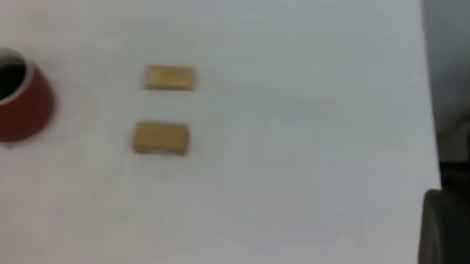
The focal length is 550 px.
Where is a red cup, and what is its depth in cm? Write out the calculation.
Location: (26, 93)
Opposite edges: (27, 59), (27, 138)
Apparent size = 138 - 59 = 79 px
Real size ~ 9.4 cm
Depth = focal length * real size / apparent size = 550 * 9.4 / 79 = 65.4 cm
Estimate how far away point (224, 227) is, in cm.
61.0
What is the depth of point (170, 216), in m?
0.61
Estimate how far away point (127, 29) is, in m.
0.74
